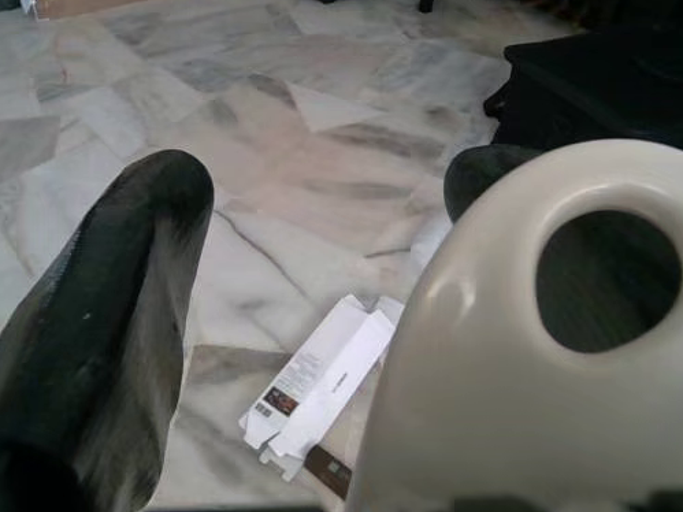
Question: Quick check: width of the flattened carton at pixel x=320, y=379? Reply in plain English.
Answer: Around 10.4 centimeters, I'd say.

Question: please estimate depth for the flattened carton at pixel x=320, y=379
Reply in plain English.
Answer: Maybe 83.7 centimeters.

